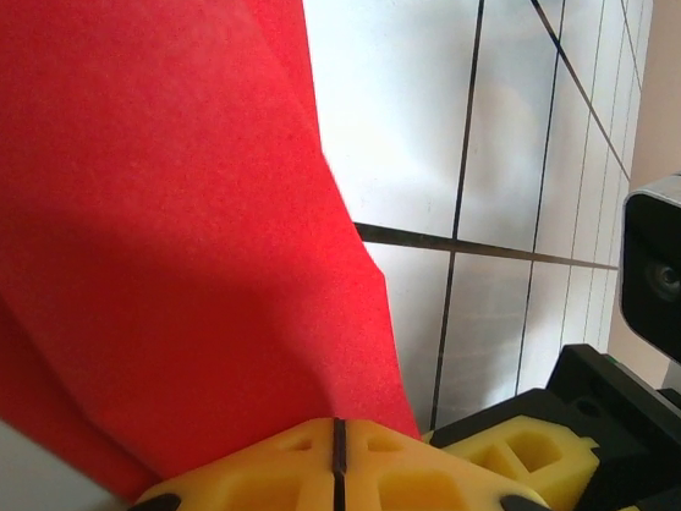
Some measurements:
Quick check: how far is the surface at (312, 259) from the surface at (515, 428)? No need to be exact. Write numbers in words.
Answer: three inches
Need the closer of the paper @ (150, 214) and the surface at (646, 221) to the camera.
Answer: the paper @ (150, 214)
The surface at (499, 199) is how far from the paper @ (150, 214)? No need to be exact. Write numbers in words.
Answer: six inches
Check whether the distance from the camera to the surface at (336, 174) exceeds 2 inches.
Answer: yes
